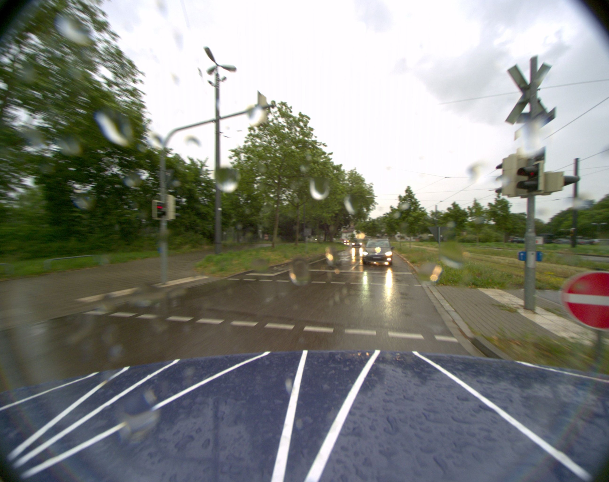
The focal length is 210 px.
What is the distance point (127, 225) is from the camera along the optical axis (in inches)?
607

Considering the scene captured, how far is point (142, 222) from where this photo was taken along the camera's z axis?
19134 millimetres

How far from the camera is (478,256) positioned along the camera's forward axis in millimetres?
19832

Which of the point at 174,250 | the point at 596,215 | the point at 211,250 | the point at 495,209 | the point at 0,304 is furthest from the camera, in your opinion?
the point at 596,215

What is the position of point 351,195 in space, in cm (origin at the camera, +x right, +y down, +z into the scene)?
(875, -916, 4124)

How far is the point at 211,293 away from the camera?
22.7 ft

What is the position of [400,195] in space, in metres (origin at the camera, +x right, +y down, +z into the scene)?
(12.85, -6.49, 29.04)

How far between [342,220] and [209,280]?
39.0 m

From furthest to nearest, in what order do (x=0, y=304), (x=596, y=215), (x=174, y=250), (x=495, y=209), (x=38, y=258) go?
1. (x=596, y=215)
2. (x=495, y=209)
3. (x=174, y=250)
4. (x=38, y=258)
5. (x=0, y=304)

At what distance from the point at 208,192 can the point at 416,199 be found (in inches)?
851

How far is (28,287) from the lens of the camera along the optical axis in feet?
23.2

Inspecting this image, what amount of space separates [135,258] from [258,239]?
21520mm

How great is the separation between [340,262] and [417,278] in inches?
299

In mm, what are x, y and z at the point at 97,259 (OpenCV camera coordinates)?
(-11123, 852, 11425)

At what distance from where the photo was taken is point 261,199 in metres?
26.6

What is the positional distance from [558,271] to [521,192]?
31.6 ft

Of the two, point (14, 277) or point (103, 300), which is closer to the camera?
point (103, 300)

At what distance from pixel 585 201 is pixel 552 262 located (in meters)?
88.0

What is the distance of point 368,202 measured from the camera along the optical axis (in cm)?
4016

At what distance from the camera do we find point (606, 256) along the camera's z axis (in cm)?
1783

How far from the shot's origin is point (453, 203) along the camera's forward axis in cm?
3389

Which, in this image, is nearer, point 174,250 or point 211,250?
point 174,250

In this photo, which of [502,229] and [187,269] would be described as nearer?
[187,269]
